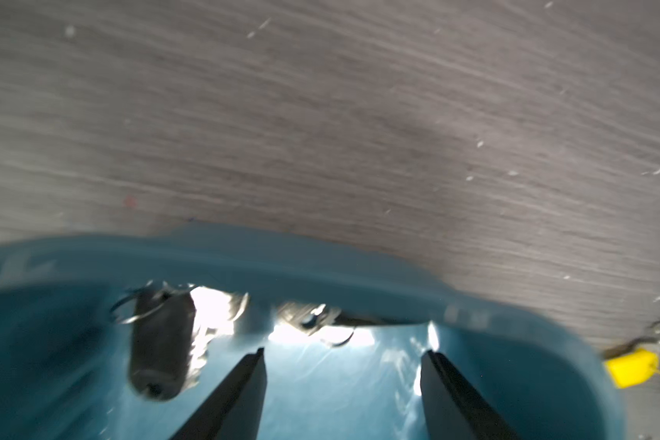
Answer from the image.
How far must the arm move sideways so the gripper is aligned with the black fob key at (161, 344)?
Something like 6.3 cm left.
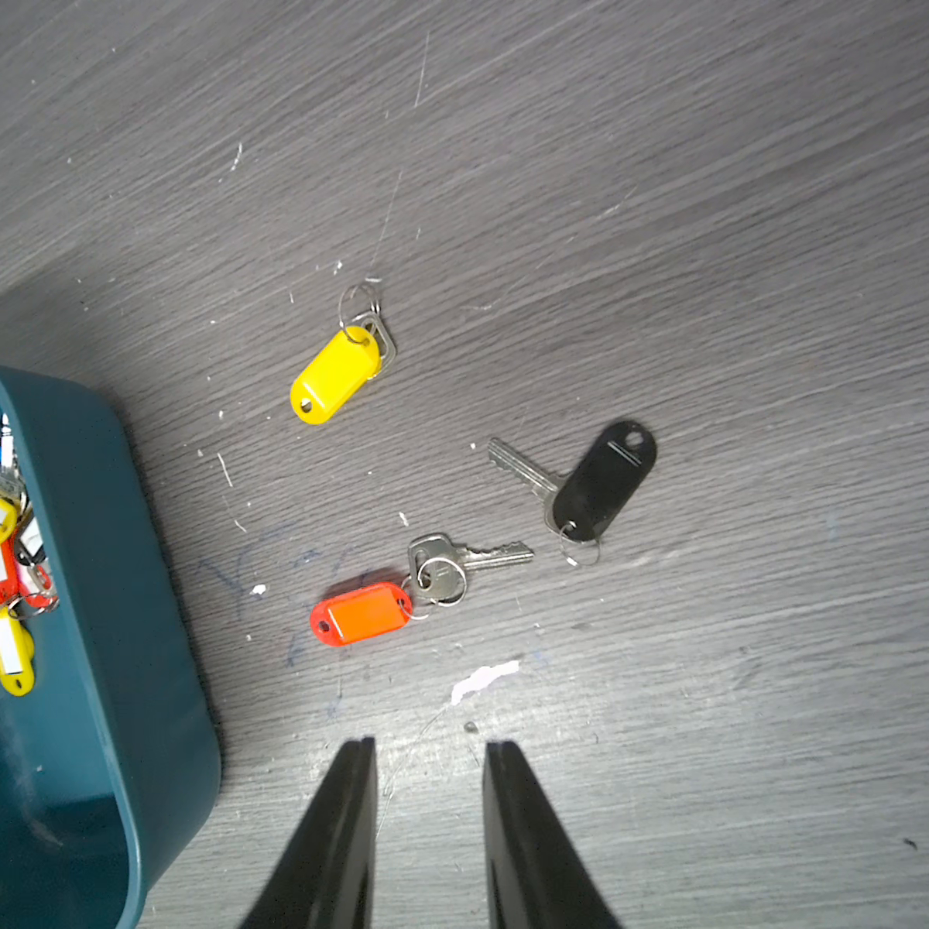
How far must the arm move sideways so the gripper is aligned with the black-fob key at (604, 484)?
Something like 6.0 cm right.
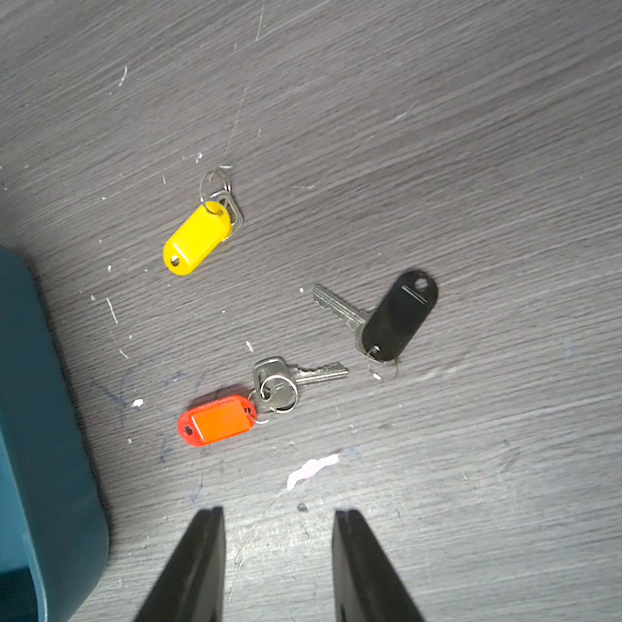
How far must the arm move sideways so the gripper is aligned with the black-tagged key at (399, 314)?
Something like 5.4 cm right.
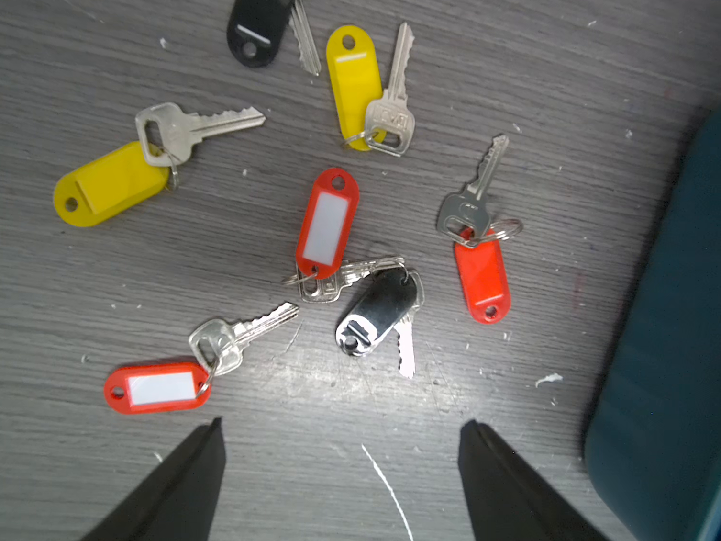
How far must the arm move sideways so the gripper is aligned with the box at (687, 334)?
Something like 15.0 cm right.
